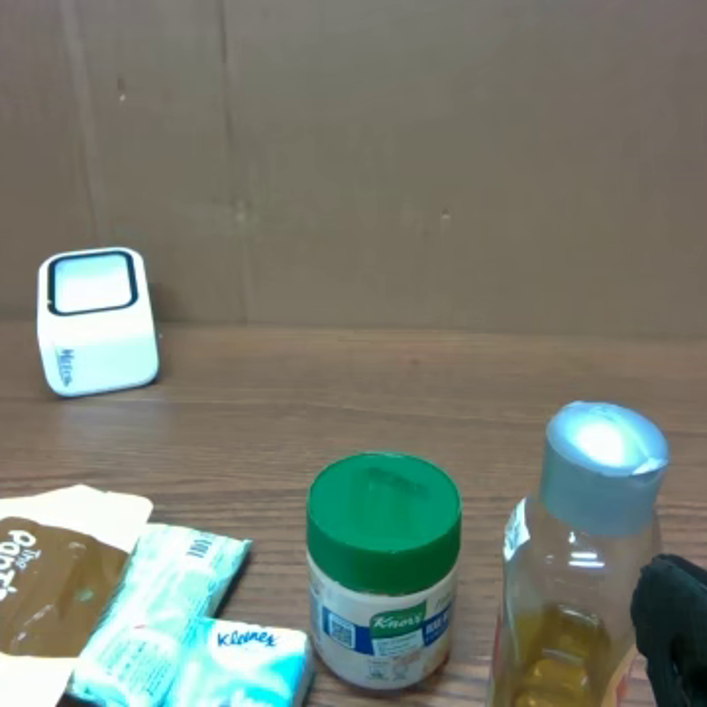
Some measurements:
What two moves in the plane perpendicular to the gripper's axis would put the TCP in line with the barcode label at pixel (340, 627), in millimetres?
Right 3 mm and down 141 mm.
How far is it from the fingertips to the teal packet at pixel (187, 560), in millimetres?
244 mm.
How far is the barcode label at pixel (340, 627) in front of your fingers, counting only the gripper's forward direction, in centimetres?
11.9 cm.
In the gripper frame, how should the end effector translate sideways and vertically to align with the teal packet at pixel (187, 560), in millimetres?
Left 73 mm and down 156 mm.
